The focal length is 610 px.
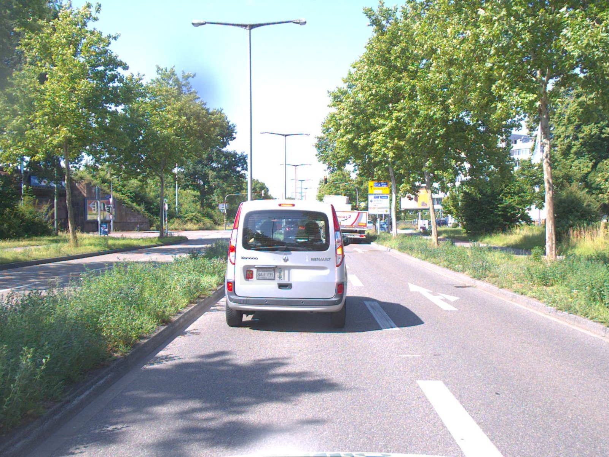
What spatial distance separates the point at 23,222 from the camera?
4736cm

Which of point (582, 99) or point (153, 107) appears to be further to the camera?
point (153, 107)

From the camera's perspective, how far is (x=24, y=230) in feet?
156

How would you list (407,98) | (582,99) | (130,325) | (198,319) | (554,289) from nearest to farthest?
(130,325)
(198,319)
(554,289)
(582,99)
(407,98)

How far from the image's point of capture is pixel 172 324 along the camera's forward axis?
818 centimetres

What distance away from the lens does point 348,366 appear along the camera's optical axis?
21.3ft

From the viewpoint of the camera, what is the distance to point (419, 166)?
110ft

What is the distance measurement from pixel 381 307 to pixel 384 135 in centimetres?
3263

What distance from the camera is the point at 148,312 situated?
7.97m

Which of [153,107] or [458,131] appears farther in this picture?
[153,107]

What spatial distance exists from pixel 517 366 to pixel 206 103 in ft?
137

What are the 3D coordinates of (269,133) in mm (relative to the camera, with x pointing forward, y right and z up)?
(65292, -3732, 9674)

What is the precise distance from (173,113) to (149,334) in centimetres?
3917

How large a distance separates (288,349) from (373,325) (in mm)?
2162

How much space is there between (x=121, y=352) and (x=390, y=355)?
294 centimetres

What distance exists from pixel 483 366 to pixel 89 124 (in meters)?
28.4

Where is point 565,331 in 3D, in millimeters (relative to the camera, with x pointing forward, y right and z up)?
(8859, 3769, -1412)

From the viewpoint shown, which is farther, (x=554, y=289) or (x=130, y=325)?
(x=554, y=289)

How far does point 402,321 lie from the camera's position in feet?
31.1

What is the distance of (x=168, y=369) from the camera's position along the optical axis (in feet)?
20.8

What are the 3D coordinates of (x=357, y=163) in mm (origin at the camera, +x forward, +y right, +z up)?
(57051, 4923, 5733)

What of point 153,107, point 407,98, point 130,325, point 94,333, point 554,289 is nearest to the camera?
point 94,333

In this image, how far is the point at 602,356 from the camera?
7.16 meters
